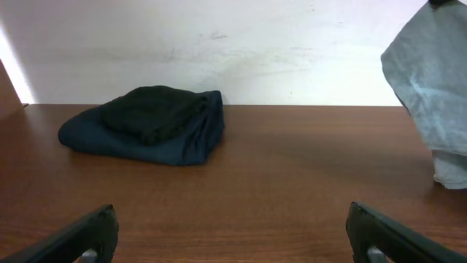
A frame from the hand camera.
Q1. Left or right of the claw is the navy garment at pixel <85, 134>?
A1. left

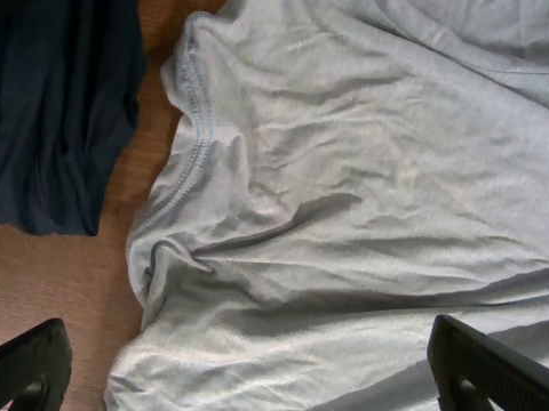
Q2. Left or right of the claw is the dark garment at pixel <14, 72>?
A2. left

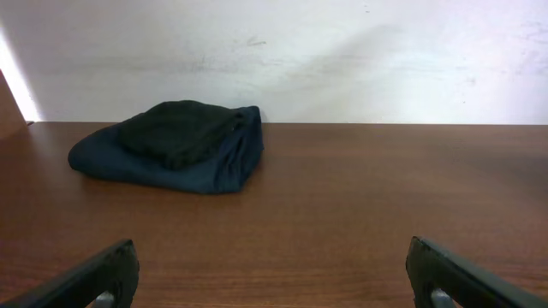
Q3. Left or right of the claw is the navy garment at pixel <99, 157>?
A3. left

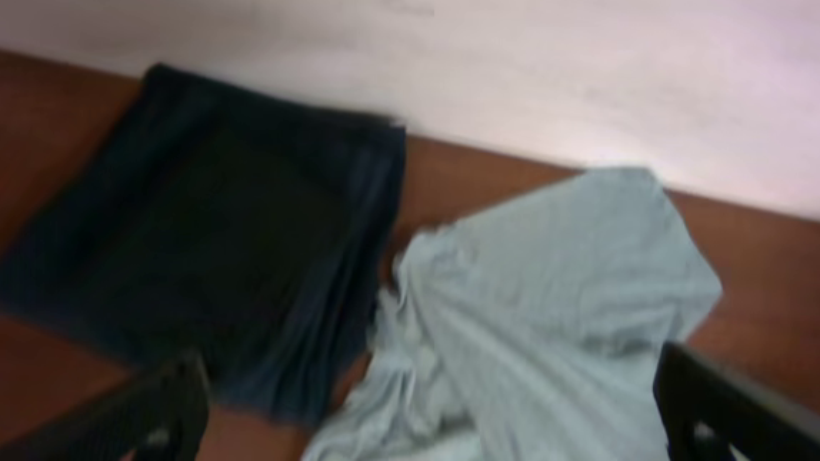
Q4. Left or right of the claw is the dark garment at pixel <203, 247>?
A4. left

